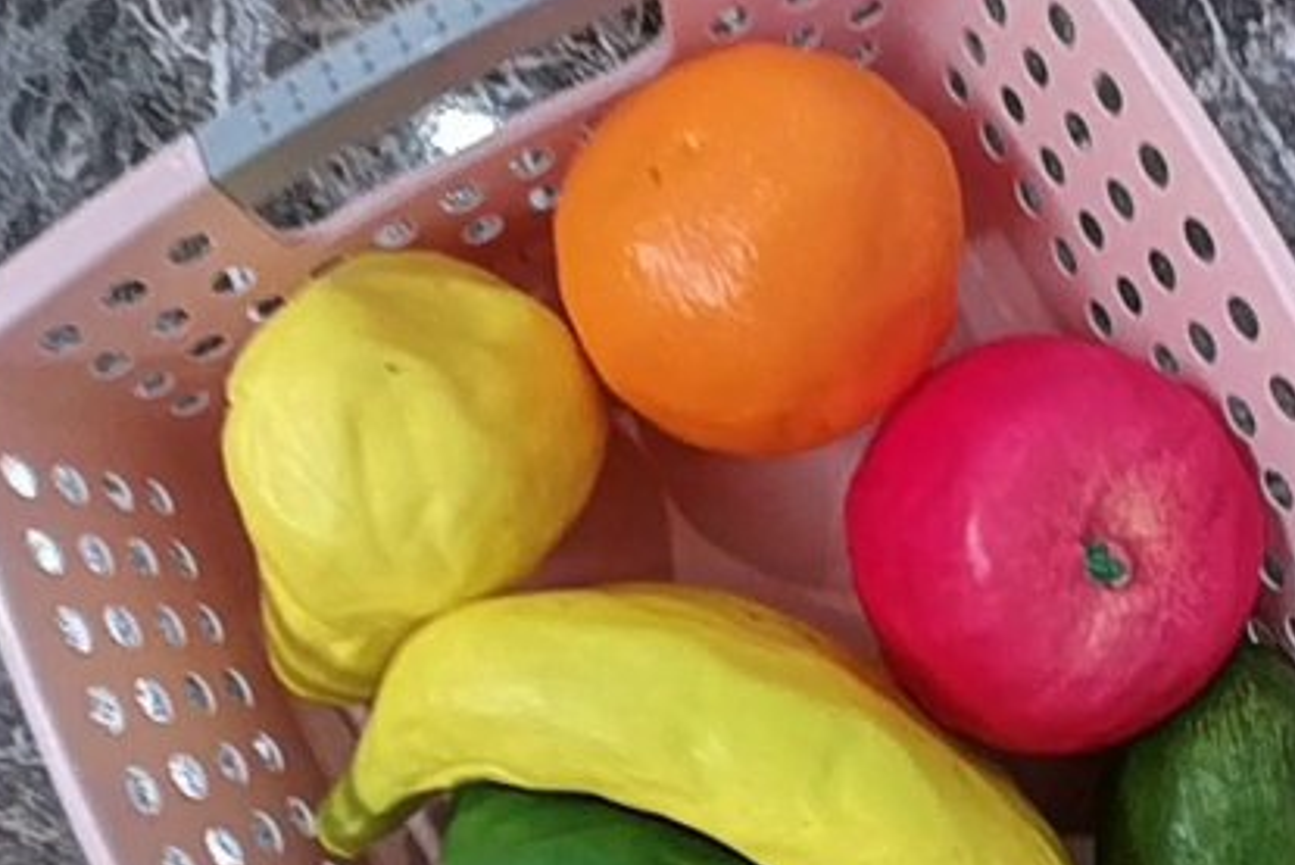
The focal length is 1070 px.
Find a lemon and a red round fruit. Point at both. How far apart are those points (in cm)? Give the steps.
Lemon: at (416, 420), depth ≈ 15.7 cm
Red round fruit: at (1053, 516), depth ≈ 16.1 cm
Gap across the image ≈ 9.9 cm
Depth gap = 16.1 − 15.7 = 0.4 cm
Straight-line distance = √(gap across the image² + depth gap²) = √(9.9² + 0.4²) = 9.9 cm
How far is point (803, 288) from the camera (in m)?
0.164
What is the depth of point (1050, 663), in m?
0.163
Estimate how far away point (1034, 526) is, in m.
0.161
